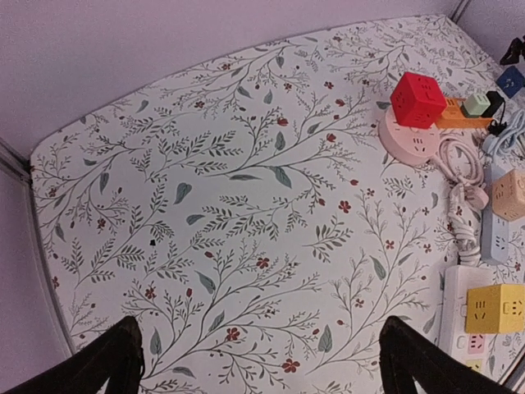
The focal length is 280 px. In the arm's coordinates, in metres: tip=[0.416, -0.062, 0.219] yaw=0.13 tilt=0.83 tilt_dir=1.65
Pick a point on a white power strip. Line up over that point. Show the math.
White power strip: at (467, 348)
Going straight down, the gripper lands at: (249, 314)
Offset right in the image ≈ 0.279 m
Offset up in the image ≈ -0.073 m
Image right, in the arm's axes = (cos(yaw), sin(yaw)) = (cos(0.13), sin(0.13)) = (0.992, 0.130)
Image up, in the arm's axes = (-sin(yaw), cos(yaw)) = (-0.130, 0.992)
Move = offset right × image right + offset up × image up = 0.279 × (0.992, 0.130) + (-0.073) × (-0.130, 0.992) = (0.286, -0.036) m
Goal = tip + move = (0.416, -0.062) + (0.286, -0.036) = (0.702, -0.098) m
Distance to move = √(0.286² + (-0.036)²) = 0.288 m
Lined up before moving (within 0.02 m)? 0.288 ≥ 0.02, so no
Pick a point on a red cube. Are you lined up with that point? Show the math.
Red cube: at (418, 98)
Going straight down, the gripper lands at: (249, 314)
Offset right in the image ≈ 0.219 m
Offset up in the image ≈ 0.255 m
Image right, in the arm's axes = (cos(yaw), sin(yaw)) = (cos(0.13), sin(0.13)) = (0.992, 0.130)
Image up, in the arm's axes = (-sin(yaw), cos(yaw)) = (-0.130, 0.992)
Move = offset right × image right + offset up × image up = 0.219 × (0.992, 0.130) + 0.255 × (-0.130, 0.992) = (0.184, 0.281) m
Goal = tip + move = (0.416, -0.062) + (0.184, 0.281) = (0.600, 0.219) m
Distance to move = √(0.184² + 0.281²) = 0.336 m
Lined up (within 0.02 m)? 0.336 ≥ 0.02, so no
